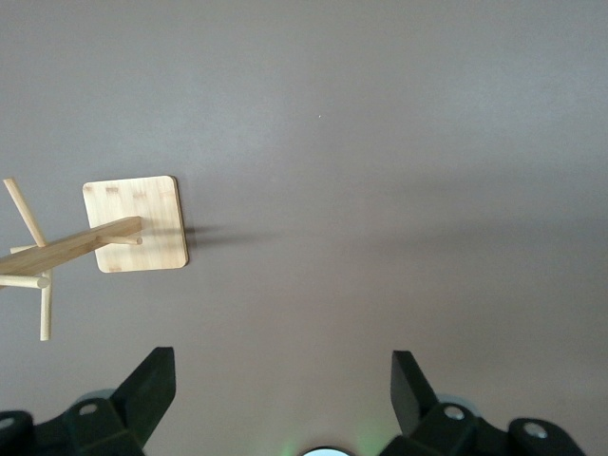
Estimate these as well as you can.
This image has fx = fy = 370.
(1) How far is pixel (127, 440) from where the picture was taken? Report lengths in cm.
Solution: 8.5 centimeters
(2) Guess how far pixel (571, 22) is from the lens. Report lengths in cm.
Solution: 54.5 centimeters
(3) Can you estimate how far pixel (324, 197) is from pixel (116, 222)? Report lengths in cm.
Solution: 33.2 centimeters
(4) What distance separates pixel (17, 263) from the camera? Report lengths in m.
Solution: 0.368 meters
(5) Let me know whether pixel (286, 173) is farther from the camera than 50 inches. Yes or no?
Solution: no
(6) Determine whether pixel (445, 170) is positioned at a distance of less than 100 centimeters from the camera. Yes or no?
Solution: yes
